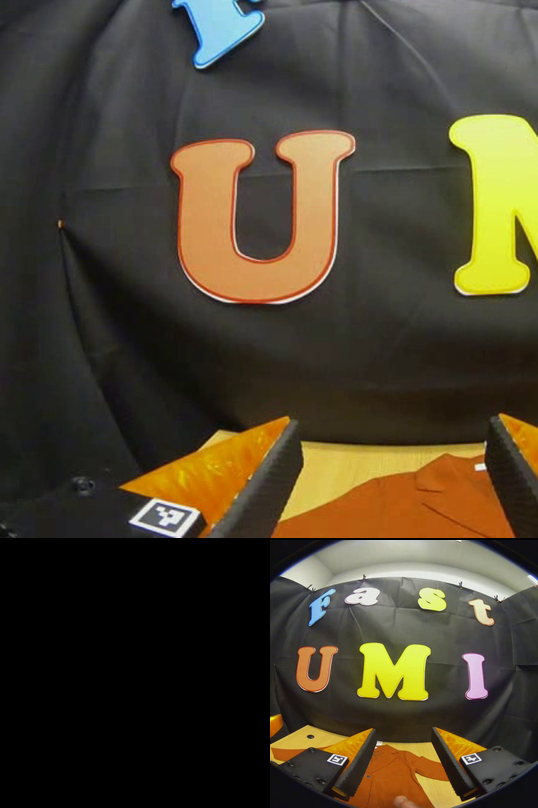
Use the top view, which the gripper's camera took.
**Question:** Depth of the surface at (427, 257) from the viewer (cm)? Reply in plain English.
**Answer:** The z-distance from the camera to the surface at (427, 257) is 53.5 cm.

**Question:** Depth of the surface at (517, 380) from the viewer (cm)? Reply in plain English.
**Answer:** The z-distance from the camera to the surface at (517, 380) is 50.3 cm.

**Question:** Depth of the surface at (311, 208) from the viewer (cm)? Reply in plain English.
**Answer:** The z-distance from the camera to the surface at (311, 208) is 60.2 cm.

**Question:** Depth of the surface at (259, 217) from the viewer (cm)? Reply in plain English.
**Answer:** The z-distance from the camera to the surface at (259, 217) is 63.4 cm.

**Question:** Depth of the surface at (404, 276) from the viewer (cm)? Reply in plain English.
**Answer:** The z-distance from the camera to the surface at (404, 276) is 55.0 cm.

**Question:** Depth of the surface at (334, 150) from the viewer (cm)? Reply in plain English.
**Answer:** The z-distance from the camera to the surface at (334, 150) is 59.1 cm.

